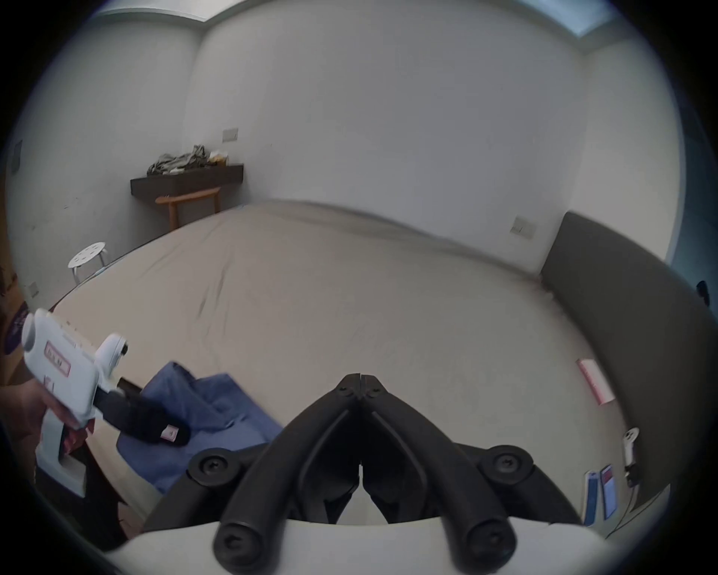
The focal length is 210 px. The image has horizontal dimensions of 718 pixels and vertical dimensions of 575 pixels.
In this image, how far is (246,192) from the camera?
1.424 metres

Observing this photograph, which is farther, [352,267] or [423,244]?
[423,244]

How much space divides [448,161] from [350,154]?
580 mm

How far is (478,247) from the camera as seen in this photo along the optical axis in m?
1.204

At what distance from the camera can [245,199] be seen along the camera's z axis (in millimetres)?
1457

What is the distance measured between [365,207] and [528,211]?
3.463 feet

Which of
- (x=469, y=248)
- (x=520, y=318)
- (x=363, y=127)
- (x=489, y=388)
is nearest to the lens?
(x=489, y=388)

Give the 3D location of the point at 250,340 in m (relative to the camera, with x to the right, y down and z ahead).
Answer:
(-0.213, 0.104, 0.379)

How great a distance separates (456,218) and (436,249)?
0.329 meters

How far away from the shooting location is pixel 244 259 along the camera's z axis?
0.628m

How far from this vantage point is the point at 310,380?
0.340 metres

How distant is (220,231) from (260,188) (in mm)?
793

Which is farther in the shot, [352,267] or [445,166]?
[445,166]

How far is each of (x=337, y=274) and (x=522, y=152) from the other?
1291mm

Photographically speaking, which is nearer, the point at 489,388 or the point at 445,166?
the point at 489,388

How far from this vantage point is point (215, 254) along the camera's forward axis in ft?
2.031

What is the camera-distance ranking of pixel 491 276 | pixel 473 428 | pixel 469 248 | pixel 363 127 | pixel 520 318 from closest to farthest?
1. pixel 473 428
2. pixel 520 318
3. pixel 491 276
4. pixel 363 127
5. pixel 469 248

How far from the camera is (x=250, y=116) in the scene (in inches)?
43.24

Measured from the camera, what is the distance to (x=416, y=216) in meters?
1.226

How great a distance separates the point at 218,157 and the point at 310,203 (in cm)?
81.3

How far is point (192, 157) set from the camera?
1087mm

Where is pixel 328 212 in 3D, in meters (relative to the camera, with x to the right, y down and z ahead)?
(-0.181, -0.456, 1.224)

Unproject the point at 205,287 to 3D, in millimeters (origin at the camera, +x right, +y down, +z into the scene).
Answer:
(-408, -1, 474)
